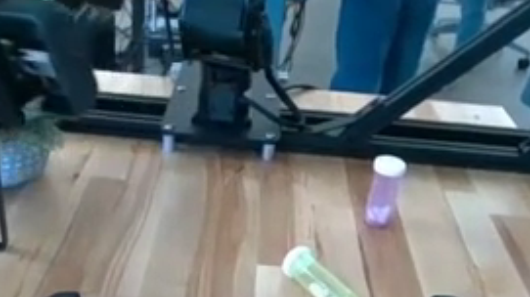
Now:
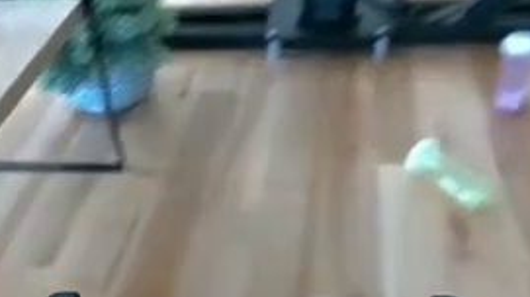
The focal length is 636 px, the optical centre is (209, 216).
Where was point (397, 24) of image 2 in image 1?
[284, 132]
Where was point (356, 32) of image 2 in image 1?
[246, 135]
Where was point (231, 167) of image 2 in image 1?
[116, 255]
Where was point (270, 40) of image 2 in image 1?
[165, 133]
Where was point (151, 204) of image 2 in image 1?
[31, 287]
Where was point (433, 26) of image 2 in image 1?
[315, 137]
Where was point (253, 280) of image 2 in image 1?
out of view
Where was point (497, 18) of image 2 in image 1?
[372, 137]
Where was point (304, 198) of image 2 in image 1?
[183, 293]
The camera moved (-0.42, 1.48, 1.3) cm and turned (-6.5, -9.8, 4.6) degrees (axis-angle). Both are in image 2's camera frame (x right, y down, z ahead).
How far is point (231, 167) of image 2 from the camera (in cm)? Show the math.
Same point in image 1: (116, 255)
Lens distortion: small
With the camera's turn undone = (116, 255) rotated by (6.5, 9.8, -4.6) degrees = (226, 186)
Disparity in y = 186 − 167 = 19 px
Pixels from centre = 186 − 216 = -30 px
Depth = (focal length × move down − pixels from centre × move ahead) / disparity = (636 × 1.48 − (-30) × 1.3) / 19 = (941.28 − (-39)) / 19 = 980.28 / 19 = 51.6 cm
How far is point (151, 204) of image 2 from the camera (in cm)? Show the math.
Same point in image 1: (31, 287)
Lens distortion: small
With the camera's turn undone = (31, 287) rotated by (6.5, 9.8, -4.6) degrees = (148, 223)
Disparity in y = 223 − 204 = 19 px
Pixels from centre = 223 − 216 = 7 px
Depth = (focal length × move down − pixels from centre × move ahead) / disparity = (636 × 1.48 − 7 × 1.3) / 19 = (941.28 − 9.1) / 19 = 932.18 / 19 = 49.1 cm
